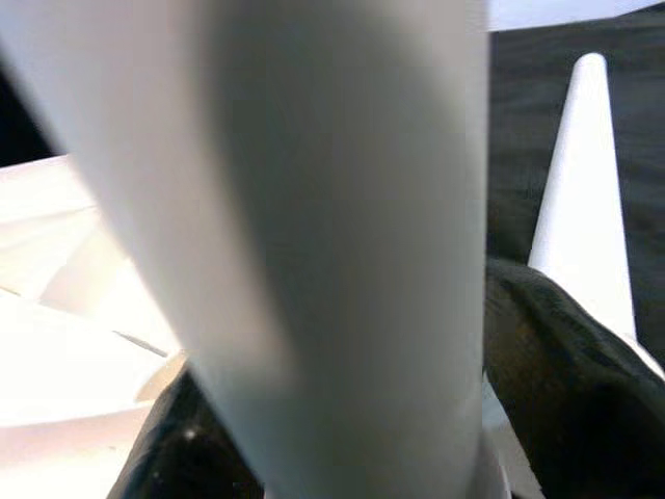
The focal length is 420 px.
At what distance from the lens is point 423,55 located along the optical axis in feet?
0.258

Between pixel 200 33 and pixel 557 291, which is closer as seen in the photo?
pixel 200 33

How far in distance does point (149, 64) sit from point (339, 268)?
3.7 centimetres

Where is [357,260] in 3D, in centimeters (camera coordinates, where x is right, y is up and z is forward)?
(0.4, -0.2, 6.1)

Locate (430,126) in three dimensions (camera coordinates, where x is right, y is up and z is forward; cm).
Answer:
(1.8, 2.2, 7.6)

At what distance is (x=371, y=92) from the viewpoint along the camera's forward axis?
0.060 metres

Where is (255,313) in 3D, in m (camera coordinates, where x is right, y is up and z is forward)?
(-0.012, -0.010, 0.063)

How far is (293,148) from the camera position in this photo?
55 millimetres

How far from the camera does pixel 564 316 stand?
2.57 inches

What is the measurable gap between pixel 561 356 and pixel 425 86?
50mm

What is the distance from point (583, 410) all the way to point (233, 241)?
0.056m

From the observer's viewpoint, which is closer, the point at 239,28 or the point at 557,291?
the point at 239,28

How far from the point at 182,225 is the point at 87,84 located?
0.078 ft

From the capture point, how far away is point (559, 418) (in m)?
0.065

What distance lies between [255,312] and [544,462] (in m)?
0.053

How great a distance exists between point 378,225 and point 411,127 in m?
0.019

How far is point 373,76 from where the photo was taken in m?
0.061

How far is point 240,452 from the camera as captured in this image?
0.069 m

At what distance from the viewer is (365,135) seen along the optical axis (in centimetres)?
6.0

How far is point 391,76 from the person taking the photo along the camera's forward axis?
0.210 ft
